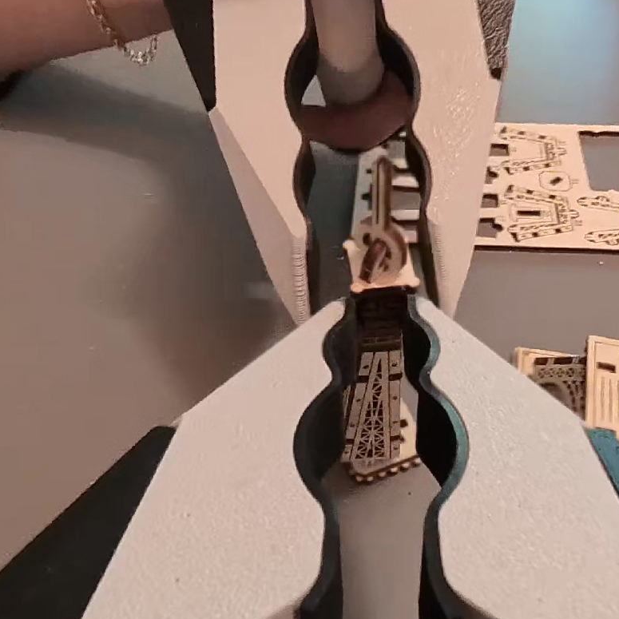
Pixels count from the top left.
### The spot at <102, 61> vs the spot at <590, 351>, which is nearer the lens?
The spot at <590, 351>.

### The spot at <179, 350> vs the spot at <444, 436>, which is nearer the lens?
The spot at <444, 436>.

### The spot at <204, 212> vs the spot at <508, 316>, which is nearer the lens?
The spot at <508, 316>.

